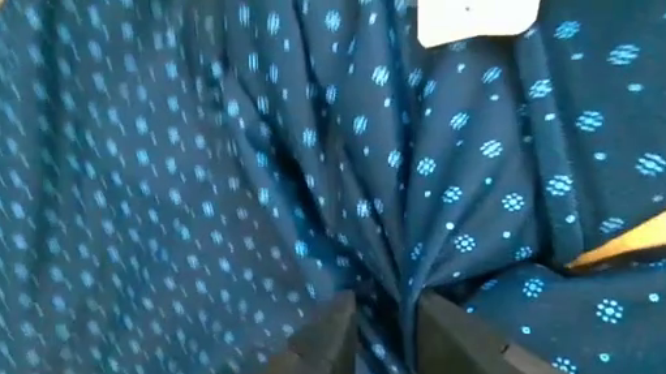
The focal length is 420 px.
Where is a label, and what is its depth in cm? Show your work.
Pixel: (472, 20)
Endpoints: (419, 24), (532, 24)
Size in pixels = 532 - 419 = 113 px
True size ≈ 3.1 cm
Distance from the camera = focal length · true size / size in pixels = 420 · 3.1 / 113 = 11.5 cm
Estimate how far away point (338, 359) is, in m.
0.072
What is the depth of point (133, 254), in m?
0.220
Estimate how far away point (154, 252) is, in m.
0.214
